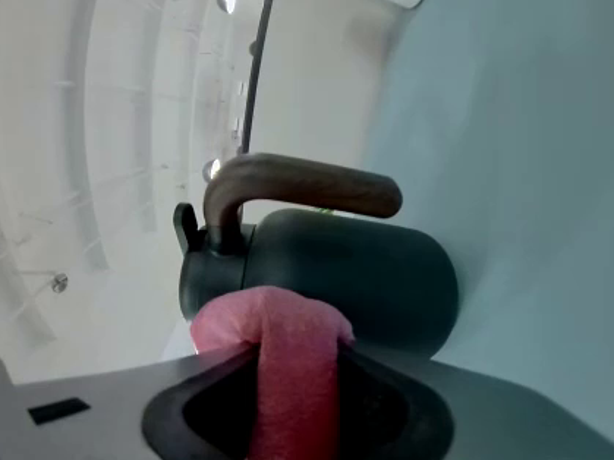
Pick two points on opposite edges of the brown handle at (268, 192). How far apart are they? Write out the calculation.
Physical size ≈ 10.3 cm
Edges: (203, 203), (381, 175)
Apparent size = √((381 - 203)² + (203 - 175)²) = 180 px
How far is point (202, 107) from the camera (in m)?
4.432
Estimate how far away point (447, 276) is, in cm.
15.2
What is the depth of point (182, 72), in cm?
351.6
